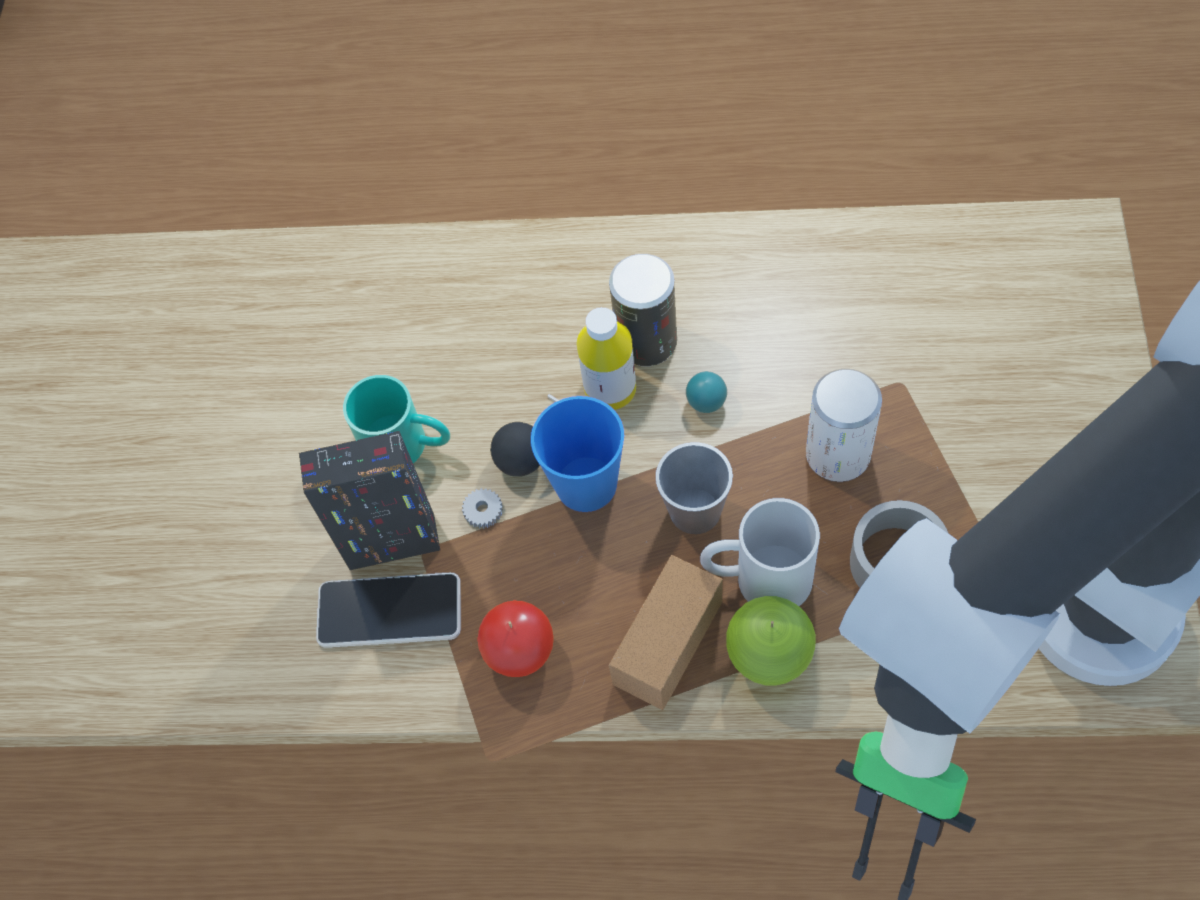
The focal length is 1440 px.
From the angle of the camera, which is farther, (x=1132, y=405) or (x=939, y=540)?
(x=939, y=540)

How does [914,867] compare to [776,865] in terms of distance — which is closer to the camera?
[914,867]

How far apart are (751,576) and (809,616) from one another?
0.091 metres

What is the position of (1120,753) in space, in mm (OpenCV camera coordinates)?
(728, 424, 2013)

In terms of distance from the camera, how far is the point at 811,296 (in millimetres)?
1571

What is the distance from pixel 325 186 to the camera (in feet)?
8.466

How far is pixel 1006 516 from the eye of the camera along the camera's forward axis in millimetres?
1003

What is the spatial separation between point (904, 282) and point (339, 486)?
2.177 feet

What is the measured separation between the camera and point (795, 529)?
4.544 ft

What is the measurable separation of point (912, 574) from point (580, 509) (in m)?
0.506

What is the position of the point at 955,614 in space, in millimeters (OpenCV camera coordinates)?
(248, 115, 1004)

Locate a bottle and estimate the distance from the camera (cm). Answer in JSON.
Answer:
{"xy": [606, 359], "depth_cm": 143.8}

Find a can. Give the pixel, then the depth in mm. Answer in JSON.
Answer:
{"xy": [646, 306], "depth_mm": 1439}

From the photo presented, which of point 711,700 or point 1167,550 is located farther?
point 711,700

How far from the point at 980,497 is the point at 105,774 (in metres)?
1.358

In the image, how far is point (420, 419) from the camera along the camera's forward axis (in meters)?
1.452

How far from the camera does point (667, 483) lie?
1430mm

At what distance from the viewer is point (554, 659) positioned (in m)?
1.401

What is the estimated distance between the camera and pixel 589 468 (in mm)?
1489
